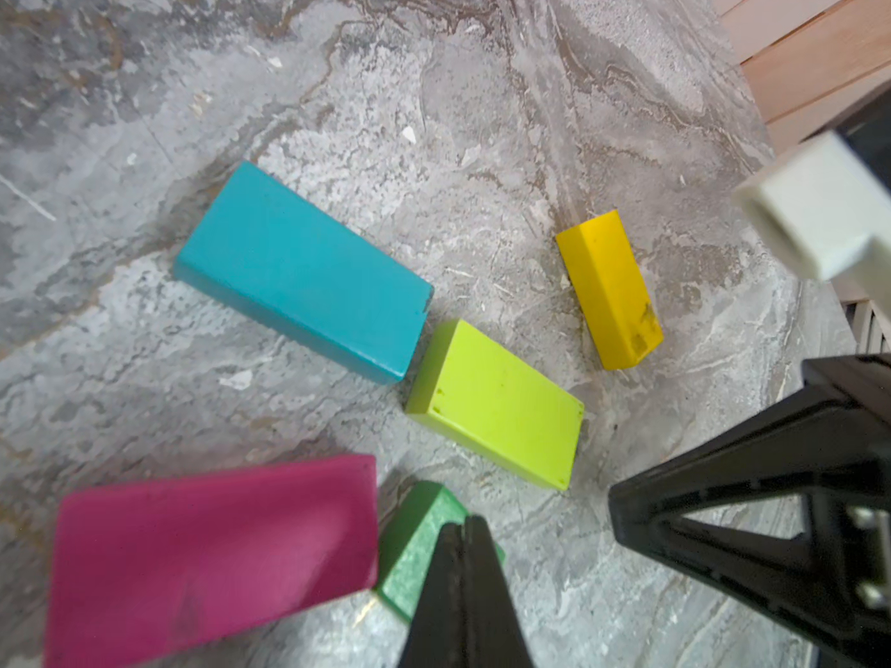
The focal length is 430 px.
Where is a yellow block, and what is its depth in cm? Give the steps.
Location: (596, 250)
Opposite edges: (585, 222), (638, 362)
Size in the image = sqrt((638 - 585)^2 + (362 - 222)^2) = 150 px
True size ≈ 5.8 cm
Distance from the camera = focal length * true size / size in the image = 430 * 5.8 / 150 = 16.6 cm
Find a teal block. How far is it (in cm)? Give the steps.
Location: (271, 255)
Opposite edges: (205, 214), (413, 353)
Size in the image = sqrt((413 - 205)^2 + (353 - 214)^2) = 250 px
True size ≈ 5.9 cm
Distance from the camera = focal length * true size / size in the image = 430 * 5.9 / 250 = 10.1 cm
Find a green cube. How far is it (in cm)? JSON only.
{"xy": [430, 509], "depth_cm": 11.6}
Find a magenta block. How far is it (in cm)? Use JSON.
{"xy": [186, 562], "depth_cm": 8.3}
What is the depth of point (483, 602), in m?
0.070
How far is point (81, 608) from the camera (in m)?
0.074
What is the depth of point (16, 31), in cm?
9.5
